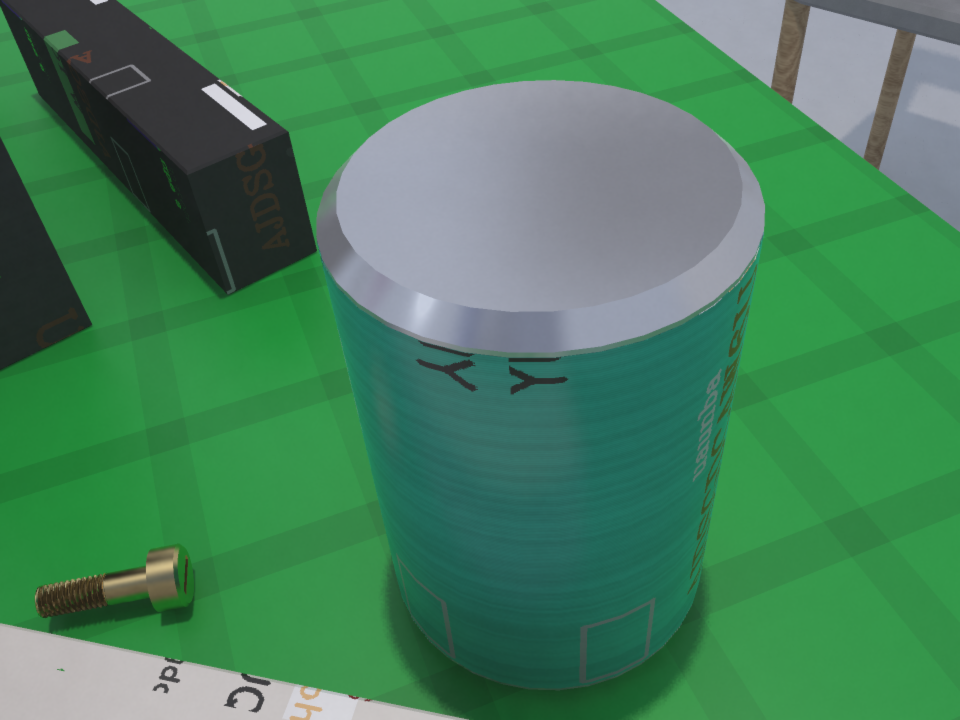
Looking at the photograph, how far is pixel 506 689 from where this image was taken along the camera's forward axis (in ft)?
0.669

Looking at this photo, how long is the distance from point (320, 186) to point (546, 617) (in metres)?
0.222

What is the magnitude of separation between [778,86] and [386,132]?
41.09 inches

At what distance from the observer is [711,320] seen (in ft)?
0.445

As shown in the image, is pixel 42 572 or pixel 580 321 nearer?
pixel 580 321

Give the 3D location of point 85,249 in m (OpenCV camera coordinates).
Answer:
(-0.143, -0.040, 0.333)

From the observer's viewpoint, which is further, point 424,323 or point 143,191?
point 143,191

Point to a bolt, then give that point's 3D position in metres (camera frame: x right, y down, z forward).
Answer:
[125, 586], at (-0.084, 0.053, 0.217)

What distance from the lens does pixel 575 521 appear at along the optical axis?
156 millimetres

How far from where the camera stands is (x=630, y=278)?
0.131 metres

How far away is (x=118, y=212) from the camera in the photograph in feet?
1.143

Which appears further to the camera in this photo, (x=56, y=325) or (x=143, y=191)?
(x=143, y=191)

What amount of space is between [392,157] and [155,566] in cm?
11.8

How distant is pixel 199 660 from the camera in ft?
0.702

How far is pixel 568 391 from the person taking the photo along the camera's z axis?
5.24 inches

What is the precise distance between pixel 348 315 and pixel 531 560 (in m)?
0.056

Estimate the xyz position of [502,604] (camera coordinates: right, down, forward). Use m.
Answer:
(0.004, 0.047, 0.177)

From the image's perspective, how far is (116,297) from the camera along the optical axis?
1.023 ft
